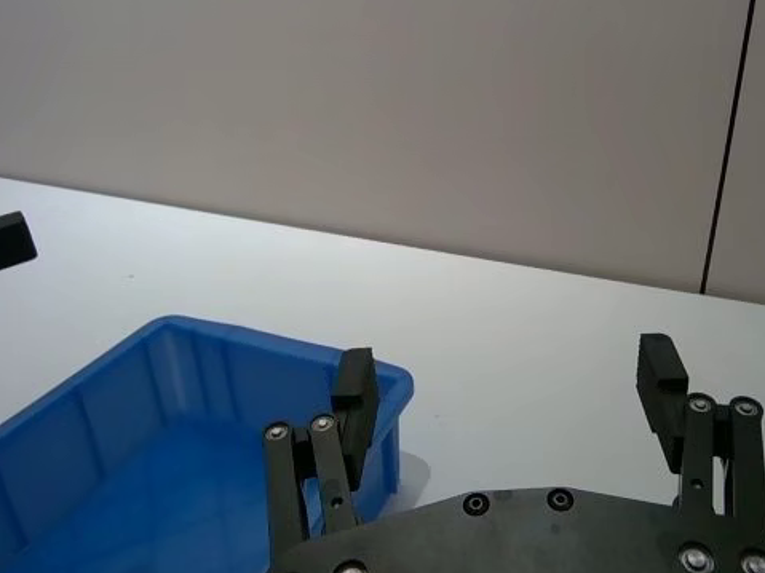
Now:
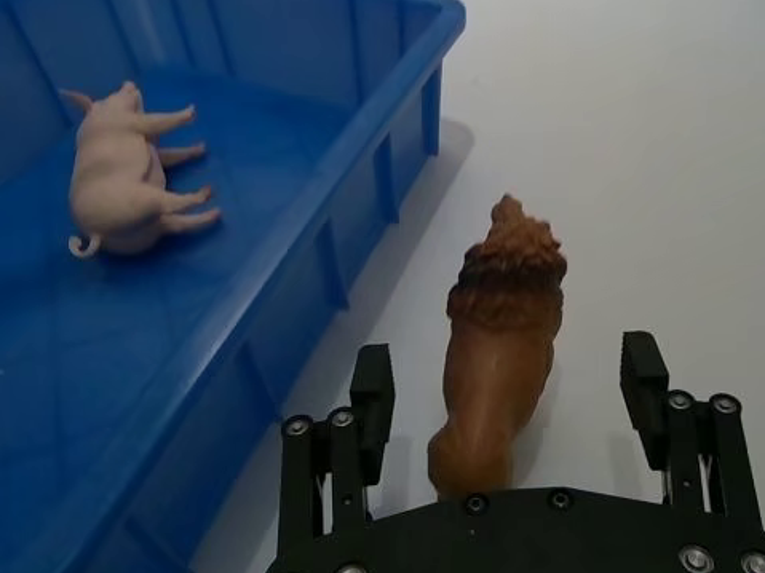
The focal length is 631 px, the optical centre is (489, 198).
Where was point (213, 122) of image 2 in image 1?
[219, 467]
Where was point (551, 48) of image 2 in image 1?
[504, 378]
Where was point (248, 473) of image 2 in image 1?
out of view
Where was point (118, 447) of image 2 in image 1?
out of view
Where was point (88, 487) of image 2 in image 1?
out of view
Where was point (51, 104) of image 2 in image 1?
[94, 463]
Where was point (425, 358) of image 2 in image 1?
out of view
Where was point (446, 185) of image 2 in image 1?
hidden
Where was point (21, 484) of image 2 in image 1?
out of view
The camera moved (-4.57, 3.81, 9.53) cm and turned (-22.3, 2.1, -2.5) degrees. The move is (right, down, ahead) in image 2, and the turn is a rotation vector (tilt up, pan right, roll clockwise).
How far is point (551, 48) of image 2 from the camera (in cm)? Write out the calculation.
In image 1: (504, 378)
Lens distortion: small
Without the rotation = (504, 378) rotated by (22.3, -2.1, 2.5) degrees = (478, 127)
Parallax in y = 127 − 48 = 79 px
Pixels from centre = 127 − 198 = -71 px
Depth = (focal length × move down − pixels from centre × move ahead) / parallax = (631 × 3.81 − (-71) × 9.53) / 79 = (2404.11 − (-676.63)) / 79 = 3080.74 / 79 = 39.0 cm
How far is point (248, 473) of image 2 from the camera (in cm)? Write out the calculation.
In image 1: out of view, so can't triangulate
Depth by eye ≈ 19.4 cm
